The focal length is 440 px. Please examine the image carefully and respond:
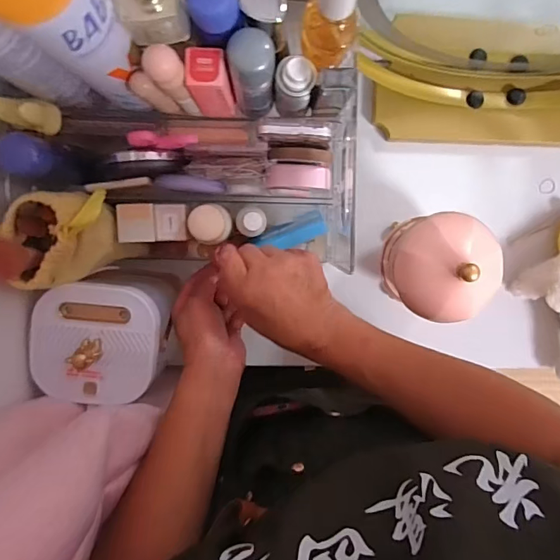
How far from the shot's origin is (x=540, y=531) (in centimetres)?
20.0

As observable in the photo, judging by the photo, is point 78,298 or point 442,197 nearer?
point 78,298

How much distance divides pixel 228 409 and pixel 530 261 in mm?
433

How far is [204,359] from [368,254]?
284 millimetres

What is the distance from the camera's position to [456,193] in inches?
22.24

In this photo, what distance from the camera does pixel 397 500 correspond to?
0.241m

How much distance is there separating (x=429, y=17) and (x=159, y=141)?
0.365 m

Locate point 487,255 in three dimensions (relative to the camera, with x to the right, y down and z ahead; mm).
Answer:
(209, -25, 429)

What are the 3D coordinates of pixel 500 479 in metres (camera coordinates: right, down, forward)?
(0.119, 0.108, 0.231)

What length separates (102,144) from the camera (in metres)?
0.487

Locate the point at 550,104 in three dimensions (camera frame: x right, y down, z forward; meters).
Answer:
(0.329, -0.213, 0.515)

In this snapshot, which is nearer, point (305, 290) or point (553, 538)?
point (553, 538)

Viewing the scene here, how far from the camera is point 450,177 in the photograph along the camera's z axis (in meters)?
0.560

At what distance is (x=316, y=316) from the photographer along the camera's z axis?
1.321ft

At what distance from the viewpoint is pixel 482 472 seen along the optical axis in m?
0.236

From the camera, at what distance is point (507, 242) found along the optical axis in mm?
577

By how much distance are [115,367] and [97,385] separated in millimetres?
25

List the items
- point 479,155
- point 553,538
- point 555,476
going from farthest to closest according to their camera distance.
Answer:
point 479,155 → point 555,476 → point 553,538

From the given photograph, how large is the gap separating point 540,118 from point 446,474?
478 mm

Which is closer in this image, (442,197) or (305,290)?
(305,290)

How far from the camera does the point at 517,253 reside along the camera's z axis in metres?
0.571

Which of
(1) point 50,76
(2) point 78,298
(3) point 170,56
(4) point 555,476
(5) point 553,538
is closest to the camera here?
(5) point 553,538

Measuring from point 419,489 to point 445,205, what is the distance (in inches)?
16.74
